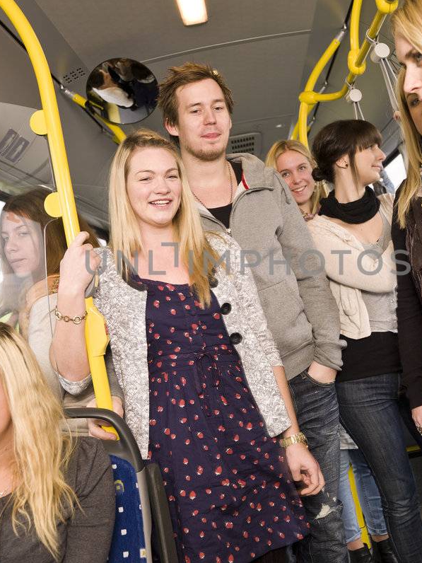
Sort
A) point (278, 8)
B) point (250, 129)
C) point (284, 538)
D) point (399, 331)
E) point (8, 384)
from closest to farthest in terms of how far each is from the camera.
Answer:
point (8, 384), point (284, 538), point (399, 331), point (278, 8), point (250, 129)

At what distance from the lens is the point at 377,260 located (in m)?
2.68

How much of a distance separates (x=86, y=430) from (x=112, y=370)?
0.64 feet

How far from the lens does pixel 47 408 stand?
163 centimetres

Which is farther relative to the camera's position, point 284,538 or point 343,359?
point 343,359

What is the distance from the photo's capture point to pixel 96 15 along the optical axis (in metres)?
3.38

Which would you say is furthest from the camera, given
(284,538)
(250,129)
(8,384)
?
(250,129)

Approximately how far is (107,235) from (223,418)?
94cm

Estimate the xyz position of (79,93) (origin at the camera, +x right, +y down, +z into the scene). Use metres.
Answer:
(-0.83, -1.19, 4.02)

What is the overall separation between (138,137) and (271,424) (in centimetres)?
103

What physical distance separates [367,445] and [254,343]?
951 mm

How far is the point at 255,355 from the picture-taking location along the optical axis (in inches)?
79.9

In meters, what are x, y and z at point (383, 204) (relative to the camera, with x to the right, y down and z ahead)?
(0.80, -0.36, 2.89)

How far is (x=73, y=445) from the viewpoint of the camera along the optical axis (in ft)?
5.37

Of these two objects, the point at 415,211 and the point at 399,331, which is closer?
the point at 415,211

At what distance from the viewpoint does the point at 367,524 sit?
11.8 feet

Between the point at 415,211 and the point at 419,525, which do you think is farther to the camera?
the point at 419,525

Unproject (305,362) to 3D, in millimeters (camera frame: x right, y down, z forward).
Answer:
(358, 304, 2385)

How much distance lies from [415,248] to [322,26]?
8.31 ft

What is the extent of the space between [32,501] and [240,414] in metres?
0.68

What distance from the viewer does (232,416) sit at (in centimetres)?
195

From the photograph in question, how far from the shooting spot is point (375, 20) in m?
2.86

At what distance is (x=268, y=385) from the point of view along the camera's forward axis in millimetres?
2024
